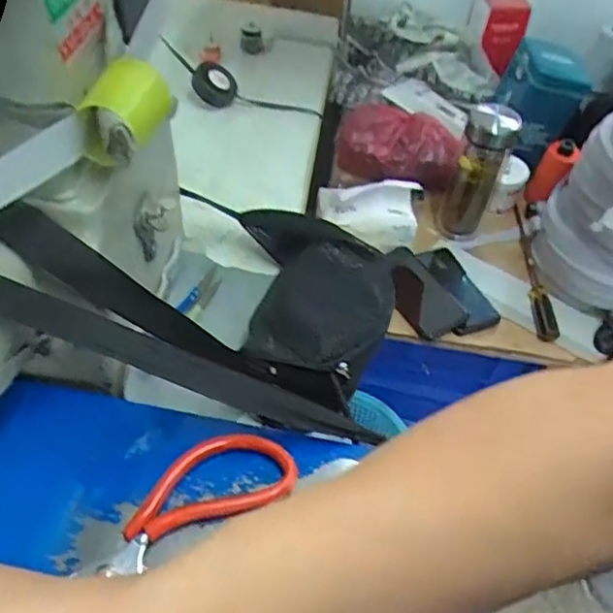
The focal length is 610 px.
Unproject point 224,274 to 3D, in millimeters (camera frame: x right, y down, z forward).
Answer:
(-73, -29, 545)

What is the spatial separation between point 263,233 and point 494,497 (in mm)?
368

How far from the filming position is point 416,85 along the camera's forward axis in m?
1.176

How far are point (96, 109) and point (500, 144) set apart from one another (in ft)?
2.425

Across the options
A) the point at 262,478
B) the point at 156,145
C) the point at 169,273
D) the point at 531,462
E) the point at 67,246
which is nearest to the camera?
the point at 531,462

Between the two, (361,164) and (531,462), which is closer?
(531,462)

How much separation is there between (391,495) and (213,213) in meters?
0.391

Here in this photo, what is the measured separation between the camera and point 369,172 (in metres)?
1.091

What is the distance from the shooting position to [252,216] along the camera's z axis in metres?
0.566

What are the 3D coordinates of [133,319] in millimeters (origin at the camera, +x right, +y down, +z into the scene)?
(-107, 8, 377)

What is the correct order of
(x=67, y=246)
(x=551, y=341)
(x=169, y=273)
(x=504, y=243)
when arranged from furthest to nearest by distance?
1. (x=504, y=243)
2. (x=551, y=341)
3. (x=169, y=273)
4. (x=67, y=246)

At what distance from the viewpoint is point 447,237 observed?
99.9 centimetres

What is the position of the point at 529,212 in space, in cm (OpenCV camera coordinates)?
(39.1, -16.4, 107.1)

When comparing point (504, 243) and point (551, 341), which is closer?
point (551, 341)

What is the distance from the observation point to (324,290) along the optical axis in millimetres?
478

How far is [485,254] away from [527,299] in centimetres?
10.0

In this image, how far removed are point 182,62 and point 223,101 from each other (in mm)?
63

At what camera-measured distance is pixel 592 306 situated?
91.8 centimetres

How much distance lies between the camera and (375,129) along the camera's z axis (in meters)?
1.074

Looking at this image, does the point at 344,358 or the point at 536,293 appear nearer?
the point at 344,358

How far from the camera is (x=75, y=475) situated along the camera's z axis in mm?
471

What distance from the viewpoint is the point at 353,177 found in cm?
112.7

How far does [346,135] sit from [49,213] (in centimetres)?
78.5
